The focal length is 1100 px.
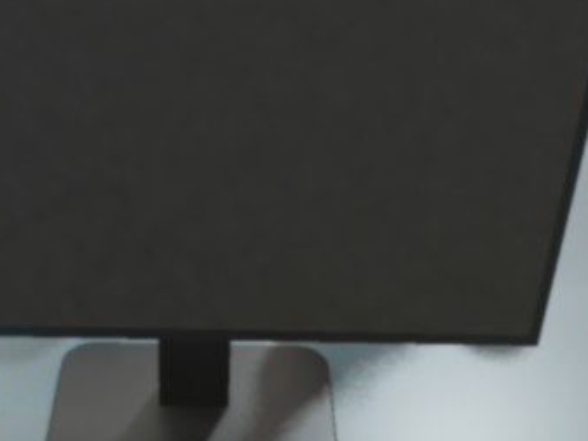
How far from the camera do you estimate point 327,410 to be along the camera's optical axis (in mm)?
860

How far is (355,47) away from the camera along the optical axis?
68.6 cm

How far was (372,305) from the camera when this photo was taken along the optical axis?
31.34 inches

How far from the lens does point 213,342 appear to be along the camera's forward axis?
2.693 ft

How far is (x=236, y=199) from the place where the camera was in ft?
2.433

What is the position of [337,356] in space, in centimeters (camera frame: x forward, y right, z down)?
(93.2, 3.7, 11.5)

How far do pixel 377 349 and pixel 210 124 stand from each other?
316mm

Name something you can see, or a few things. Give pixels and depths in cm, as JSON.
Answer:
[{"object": "monitor", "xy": [189, 150], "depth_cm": 71.9}]

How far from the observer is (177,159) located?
723 mm

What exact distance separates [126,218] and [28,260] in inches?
3.07

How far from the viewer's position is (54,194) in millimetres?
733

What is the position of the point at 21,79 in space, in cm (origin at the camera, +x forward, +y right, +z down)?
(68.6, -17.0, -8.8)

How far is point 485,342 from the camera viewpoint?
0.820 metres
